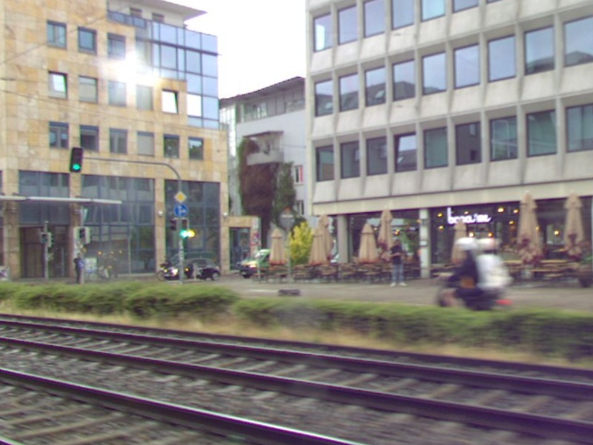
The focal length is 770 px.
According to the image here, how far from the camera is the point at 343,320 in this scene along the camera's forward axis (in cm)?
1210

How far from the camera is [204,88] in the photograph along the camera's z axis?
63579mm

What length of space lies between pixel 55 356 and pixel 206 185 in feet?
166

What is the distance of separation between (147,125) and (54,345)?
4615 cm

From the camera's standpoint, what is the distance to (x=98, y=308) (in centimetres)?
1779

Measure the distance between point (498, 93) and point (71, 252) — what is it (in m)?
34.4

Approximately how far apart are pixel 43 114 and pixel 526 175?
36047mm

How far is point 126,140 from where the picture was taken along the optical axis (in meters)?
59.0

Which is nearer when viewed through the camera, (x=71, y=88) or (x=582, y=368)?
(x=582, y=368)

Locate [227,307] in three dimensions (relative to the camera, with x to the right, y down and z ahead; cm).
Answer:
(-126, 157, 1512)

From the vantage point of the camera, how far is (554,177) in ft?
97.0

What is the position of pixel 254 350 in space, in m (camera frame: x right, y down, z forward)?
(-0.62, 1.99, 12.60)

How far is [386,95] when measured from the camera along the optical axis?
36764 millimetres

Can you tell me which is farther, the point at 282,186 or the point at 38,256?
the point at 282,186

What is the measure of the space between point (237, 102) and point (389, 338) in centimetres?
6931

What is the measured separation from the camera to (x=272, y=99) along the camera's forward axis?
76.5m

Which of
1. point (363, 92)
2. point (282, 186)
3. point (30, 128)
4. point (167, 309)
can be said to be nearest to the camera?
point (167, 309)

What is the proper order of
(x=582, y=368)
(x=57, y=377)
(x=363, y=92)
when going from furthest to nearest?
(x=363, y=92) > (x=57, y=377) > (x=582, y=368)

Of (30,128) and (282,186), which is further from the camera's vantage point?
(282,186)

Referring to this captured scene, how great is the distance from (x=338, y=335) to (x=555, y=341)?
153 inches

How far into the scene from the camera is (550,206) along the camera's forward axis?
3022cm

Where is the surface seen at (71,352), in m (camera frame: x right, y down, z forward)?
(-3.80, 2.20, 14.14)

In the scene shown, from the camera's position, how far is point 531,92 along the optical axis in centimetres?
3051
